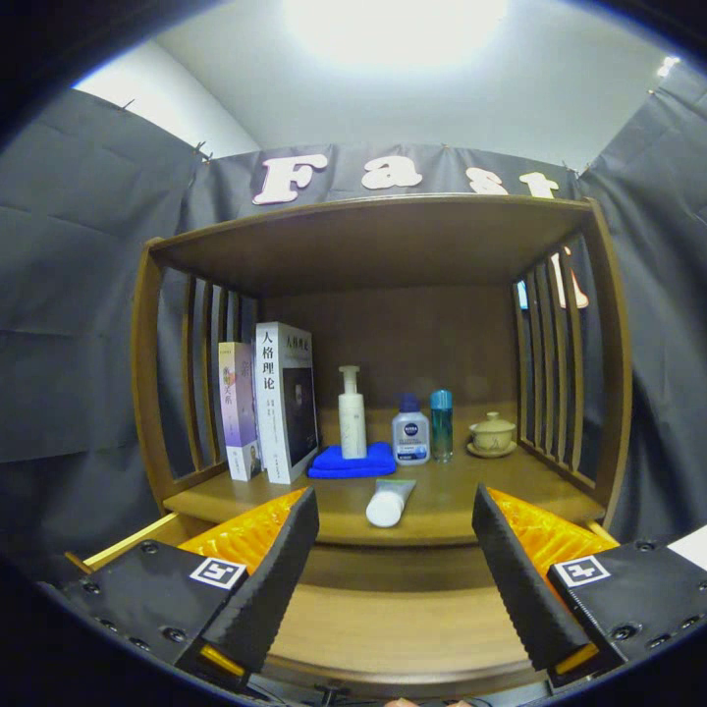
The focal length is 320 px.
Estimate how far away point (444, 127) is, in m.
1.090
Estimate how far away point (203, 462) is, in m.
0.408
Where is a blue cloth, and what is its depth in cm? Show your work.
Position in the image: (334, 467)
Edges: (312, 464), (393, 457)
Apparent span = √((393 − 312)² + (464 − 457)²) = 81 px
Actual span ≈ 12.3 cm
Depth = focal length × actual span / apparent span = 320 × 12.3 / 81 = 48.6 cm
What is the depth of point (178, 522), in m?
0.283
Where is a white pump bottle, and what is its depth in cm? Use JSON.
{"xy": [351, 399], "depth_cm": 51.8}
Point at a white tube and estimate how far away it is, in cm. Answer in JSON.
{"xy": [386, 507], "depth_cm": 29.0}
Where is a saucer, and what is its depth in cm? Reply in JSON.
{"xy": [482, 453], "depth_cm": 50.9}
